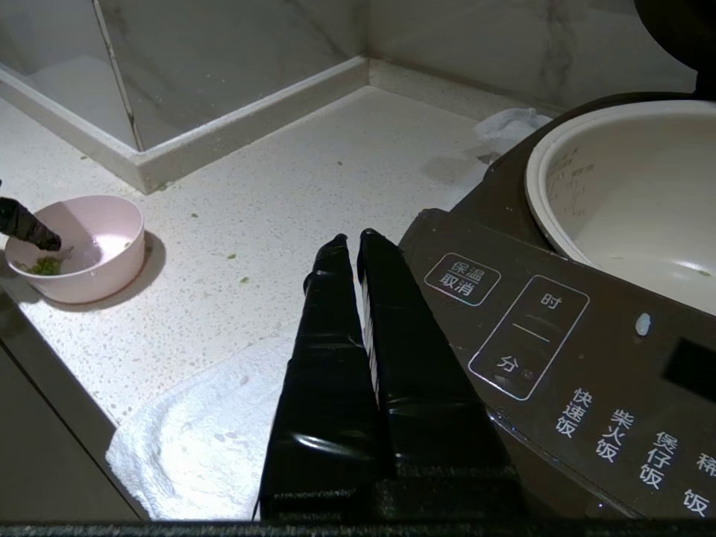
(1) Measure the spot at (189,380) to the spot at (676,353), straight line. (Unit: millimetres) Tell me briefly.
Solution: The spot at (189,380) and the spot at (676,353) are 318 mm apart.
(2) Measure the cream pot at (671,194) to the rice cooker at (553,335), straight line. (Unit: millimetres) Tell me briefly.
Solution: The cream pot at (671,194) and the rice cooker at (553,335) are 285 mm apart.
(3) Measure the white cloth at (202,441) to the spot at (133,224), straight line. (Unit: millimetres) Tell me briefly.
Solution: The white cloth at (202,441) and the spot at (133,224) are 260 mm apart.
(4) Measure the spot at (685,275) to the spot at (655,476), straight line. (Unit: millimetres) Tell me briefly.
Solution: The spot at (685,275) and the spot at (655,476) are 317 mm apart.
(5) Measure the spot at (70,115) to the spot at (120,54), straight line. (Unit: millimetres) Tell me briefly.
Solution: The spot at (70,115) and the spot at (120,54) are 195 mm apart.
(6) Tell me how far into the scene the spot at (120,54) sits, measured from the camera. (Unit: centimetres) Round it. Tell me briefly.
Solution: The spot at (120,54) lies at roughly 48 cm from the camera.
